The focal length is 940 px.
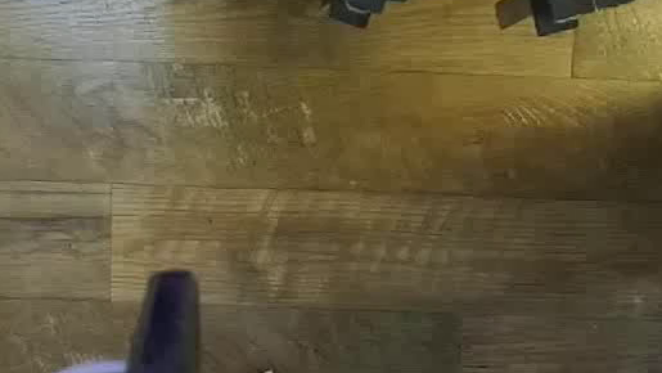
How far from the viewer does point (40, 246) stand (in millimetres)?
1221

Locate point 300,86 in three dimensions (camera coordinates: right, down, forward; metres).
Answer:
(-0.041, -0.129, 1.227)

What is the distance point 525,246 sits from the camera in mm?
1274

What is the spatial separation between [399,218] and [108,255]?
1.271 feet

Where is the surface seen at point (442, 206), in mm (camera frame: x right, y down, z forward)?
(147, 27, 1260)

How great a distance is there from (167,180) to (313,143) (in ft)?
0.644

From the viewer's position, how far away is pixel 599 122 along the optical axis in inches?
49.77

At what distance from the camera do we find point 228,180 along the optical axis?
4.042 ft

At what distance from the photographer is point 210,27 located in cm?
121.2

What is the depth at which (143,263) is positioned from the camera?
1.233 metres

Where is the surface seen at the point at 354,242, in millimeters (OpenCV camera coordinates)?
(30, 75, 1254)

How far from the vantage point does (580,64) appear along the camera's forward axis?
1.253 m

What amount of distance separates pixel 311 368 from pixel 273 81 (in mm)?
387

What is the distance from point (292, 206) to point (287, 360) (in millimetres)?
209

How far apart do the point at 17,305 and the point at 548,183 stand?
0.722 metres

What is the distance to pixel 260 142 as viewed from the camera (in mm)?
1231

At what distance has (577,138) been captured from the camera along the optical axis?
4.147 feet

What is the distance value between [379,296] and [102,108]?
1.449ft
